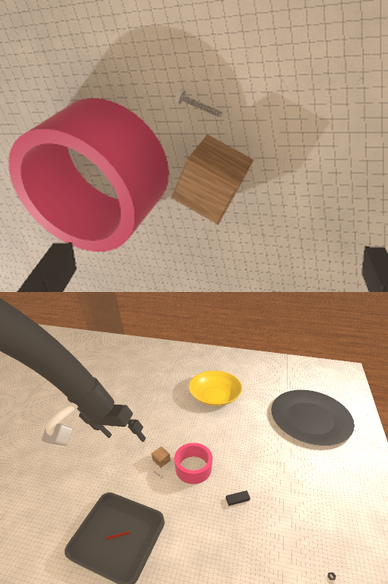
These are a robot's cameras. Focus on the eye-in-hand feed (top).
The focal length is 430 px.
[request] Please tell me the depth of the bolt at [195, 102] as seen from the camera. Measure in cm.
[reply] 26.3
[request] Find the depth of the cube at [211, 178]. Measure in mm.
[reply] 250
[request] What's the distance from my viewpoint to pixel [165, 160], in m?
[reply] 0.301
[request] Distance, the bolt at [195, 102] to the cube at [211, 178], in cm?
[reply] 4.8
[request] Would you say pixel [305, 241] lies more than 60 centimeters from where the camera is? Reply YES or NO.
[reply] NO.
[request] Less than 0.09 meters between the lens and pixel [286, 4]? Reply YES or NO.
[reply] NO.
